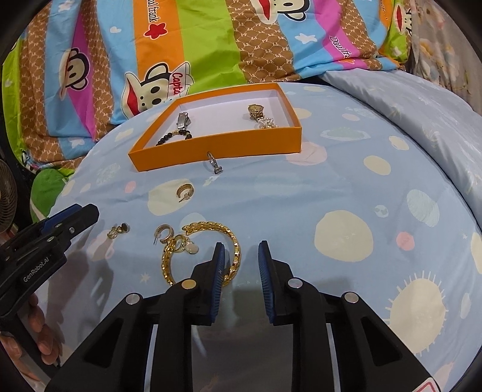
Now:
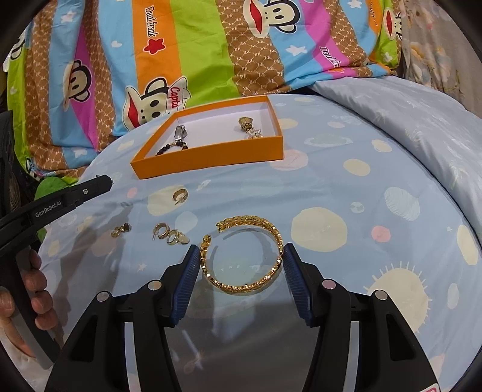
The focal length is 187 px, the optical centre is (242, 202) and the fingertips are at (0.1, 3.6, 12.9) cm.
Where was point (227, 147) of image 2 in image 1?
[237, 138]
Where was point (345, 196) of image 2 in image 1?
[368, 198]
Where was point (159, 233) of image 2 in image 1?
[161, 236]
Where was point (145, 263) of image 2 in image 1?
[148, 273]
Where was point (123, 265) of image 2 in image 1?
[122, 274]
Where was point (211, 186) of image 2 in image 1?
[220, 181]
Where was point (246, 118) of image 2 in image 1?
[256, 106]
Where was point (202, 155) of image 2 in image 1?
[209, 145]
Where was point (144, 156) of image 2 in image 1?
[144, 146]
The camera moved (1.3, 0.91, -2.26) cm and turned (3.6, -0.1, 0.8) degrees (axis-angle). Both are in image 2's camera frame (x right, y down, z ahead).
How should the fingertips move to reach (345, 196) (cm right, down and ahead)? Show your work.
Same point in image 1: (368, 198)
Lens distortion: too large to triangulate
Depth ≈ 16.1 cm
Right of the camera ≈ 10.0 cm
Down from the camera ≈ -0.6 cm
From the fingertips = (right, down, depth) - fingertips = (10.0, -0.6, 16.1) - (0.1, 3.6, 12.9) = (9.9, -4.2, 3.2) cm
Between the fingers? no
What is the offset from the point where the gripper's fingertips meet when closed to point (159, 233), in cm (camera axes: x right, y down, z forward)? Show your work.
Same point in image 1: (161, 236)
Lens distortion: small
Without the rotation = (161, 236) rotated by (-3.6, 0.1, -0.8) degrees = (161, 249)
Shift in y = 249 - 233 = 16 px
Pixels from centre = 249 - 202 = 47 px
Depth = (focal length * move down - pixels from centre * move ahead) / shift = (187 * 0.91 - 47 * (-2.26)) / 16 = (170.17 - (-106.22)) / 16 = 276.39 / 16 = 17.3 cm
Right of the camera ≈ -8.3 cm
Down from the camera ≈ 3.0 cm
From the fingertips = (right, down, depth) - fingertips = (-8.3, 3.0, 17.3) - (0.1, 3.6, 12.9) = (-8.4, -0.6, 4.4) cm
Between the fingers? no
